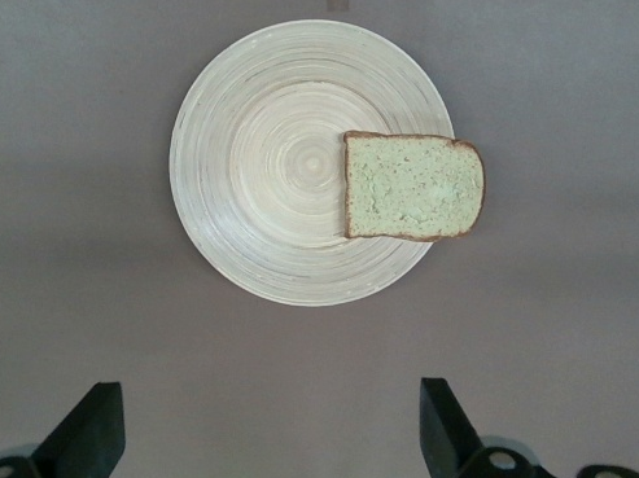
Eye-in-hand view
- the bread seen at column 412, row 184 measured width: 13.9 centimetres
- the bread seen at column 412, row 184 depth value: 51.8 centimetres
